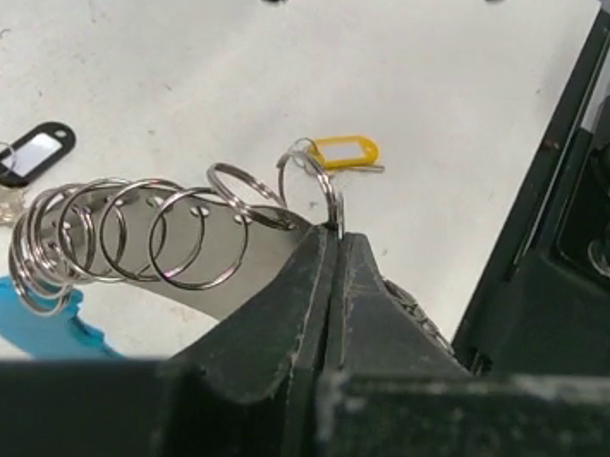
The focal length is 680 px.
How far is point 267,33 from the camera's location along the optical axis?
469 millimetres

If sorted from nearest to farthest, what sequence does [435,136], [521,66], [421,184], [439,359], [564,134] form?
1. [439,359]
2. [421,184]
3. [435,136]
4. [564,134]
5. [521,66]

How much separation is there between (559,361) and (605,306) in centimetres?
6.0

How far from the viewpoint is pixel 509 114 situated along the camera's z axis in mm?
497

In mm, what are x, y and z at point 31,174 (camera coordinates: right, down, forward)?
(-138, -28, 354)

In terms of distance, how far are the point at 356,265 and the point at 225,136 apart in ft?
0.984

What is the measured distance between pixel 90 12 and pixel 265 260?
0.336 m

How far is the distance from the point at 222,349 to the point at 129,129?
32.6cm

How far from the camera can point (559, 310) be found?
406 mm

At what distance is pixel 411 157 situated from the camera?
443mm

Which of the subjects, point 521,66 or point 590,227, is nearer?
point 590,227

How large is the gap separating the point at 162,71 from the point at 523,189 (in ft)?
0.827

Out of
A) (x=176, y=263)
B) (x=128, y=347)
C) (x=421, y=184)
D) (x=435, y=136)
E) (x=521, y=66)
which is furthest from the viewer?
(x=521, y=66)

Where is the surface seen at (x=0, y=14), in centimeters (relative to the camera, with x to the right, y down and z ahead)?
(-18.3, -12.9, 41.1)

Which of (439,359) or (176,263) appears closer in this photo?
(439,359)

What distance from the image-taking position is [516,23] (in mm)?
570

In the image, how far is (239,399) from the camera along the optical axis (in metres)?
0.043

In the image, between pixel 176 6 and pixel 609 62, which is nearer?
pixel 176 6

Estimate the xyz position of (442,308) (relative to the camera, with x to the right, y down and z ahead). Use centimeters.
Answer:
(7.8, 4.5, 38.4)

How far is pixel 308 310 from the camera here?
0.099 meters

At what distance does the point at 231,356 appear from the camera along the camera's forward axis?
0.270 ft

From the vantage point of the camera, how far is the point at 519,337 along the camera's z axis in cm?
38.8

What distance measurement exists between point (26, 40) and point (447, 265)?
0.284 meters
